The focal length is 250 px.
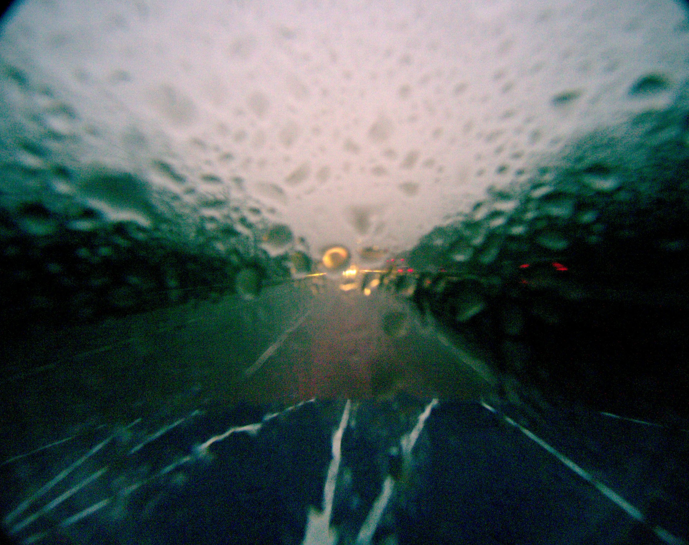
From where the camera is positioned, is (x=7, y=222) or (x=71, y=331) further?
(x=7, y=222)

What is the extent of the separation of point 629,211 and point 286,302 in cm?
4704

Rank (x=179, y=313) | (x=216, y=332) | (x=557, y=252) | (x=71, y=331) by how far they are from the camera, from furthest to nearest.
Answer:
(x=557, y=252) > (x=179, y=313) > (x=71, y=331) > (x=216, y=332)

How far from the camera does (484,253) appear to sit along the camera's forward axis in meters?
66.3

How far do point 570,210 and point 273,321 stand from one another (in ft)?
186

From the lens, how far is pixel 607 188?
38.4 metres

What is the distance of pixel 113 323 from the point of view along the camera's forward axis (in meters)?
9.66

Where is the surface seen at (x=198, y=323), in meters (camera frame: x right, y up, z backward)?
(-5.08, -1.77, -8.95)

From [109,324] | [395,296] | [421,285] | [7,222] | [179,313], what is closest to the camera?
[109,324]

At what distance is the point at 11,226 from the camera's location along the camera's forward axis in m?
20.2

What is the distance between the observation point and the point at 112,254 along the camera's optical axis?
2968 cm

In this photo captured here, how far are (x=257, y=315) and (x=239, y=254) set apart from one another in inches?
2964

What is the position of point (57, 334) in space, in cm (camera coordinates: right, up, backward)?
(-878, -190, -797)

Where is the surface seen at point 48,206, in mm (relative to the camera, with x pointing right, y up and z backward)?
(-46514, 10258, -40926)

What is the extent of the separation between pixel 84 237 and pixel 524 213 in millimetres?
91657

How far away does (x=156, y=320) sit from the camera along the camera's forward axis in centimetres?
991

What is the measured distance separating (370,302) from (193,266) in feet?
144

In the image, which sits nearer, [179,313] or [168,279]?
[179,313]

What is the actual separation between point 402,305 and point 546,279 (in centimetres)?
863

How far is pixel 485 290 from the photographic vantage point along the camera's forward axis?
747cm

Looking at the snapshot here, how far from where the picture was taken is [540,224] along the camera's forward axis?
4412 centimetres

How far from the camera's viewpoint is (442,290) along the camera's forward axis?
1001cm
